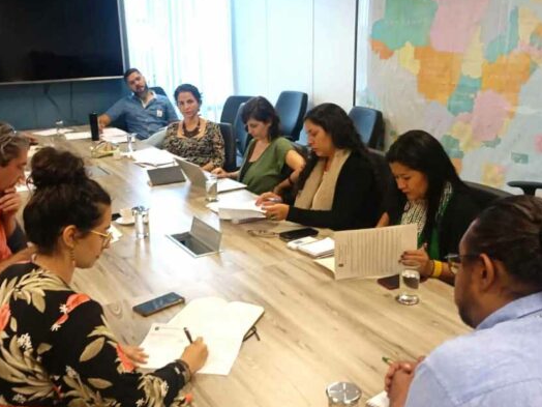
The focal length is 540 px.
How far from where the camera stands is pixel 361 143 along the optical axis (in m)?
2.57

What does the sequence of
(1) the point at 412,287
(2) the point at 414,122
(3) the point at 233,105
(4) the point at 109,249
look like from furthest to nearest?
(3) the point at 233,105, (2) the point at 414,122, (4) the point at 109,249, (1) the point at 412,287

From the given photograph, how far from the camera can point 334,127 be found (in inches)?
99.1

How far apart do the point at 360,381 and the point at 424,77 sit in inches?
125

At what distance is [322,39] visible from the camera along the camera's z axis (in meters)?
5.02

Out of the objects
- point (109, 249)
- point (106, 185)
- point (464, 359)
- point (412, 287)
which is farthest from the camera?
point (106, 185)

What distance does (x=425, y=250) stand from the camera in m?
2.18

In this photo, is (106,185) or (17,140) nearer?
(17,140)

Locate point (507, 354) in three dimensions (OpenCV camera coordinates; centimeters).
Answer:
(33, 21, 75)

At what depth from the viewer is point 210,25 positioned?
6039mm

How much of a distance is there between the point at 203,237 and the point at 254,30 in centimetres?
420

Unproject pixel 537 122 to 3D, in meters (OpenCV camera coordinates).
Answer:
(1.62, -0.49, 3.28)

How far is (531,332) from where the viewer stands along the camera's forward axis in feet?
2.55

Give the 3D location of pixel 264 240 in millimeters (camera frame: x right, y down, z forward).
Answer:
(-28, 157, 2269)

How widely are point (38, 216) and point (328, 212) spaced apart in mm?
1420

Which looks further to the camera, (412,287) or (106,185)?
(106,185)

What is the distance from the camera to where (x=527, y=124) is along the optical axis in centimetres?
334

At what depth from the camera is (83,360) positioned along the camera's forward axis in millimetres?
1100

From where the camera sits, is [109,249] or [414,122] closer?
[109,249]

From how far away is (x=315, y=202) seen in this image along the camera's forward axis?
271cm

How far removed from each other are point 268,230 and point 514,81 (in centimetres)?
202

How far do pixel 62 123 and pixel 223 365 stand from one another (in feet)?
15.5

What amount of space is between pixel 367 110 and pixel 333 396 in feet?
11.6
